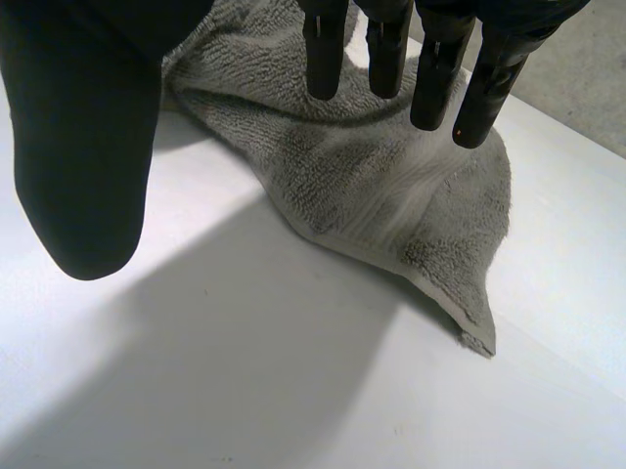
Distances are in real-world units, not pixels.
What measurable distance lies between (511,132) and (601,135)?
7.28 inches

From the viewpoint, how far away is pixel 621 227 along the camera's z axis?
17.87 inches

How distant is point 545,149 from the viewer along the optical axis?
20.56 inches

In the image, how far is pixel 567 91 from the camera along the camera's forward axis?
0.584 m

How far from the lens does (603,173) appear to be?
530 millimetres

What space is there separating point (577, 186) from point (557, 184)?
1.49 inches

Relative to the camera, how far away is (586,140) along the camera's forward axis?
58.3 cm

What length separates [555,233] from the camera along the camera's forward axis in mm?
408

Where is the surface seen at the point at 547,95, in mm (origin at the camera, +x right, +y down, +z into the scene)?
(373, -214, 599)

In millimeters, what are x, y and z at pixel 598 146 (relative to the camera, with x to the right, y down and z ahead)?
(441, -130, 582)

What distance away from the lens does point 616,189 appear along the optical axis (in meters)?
0.511

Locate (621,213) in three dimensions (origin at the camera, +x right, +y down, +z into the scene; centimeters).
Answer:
(38.8, -2.2, 47.4)

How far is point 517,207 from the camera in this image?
0.414m

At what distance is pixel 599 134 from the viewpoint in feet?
1.934
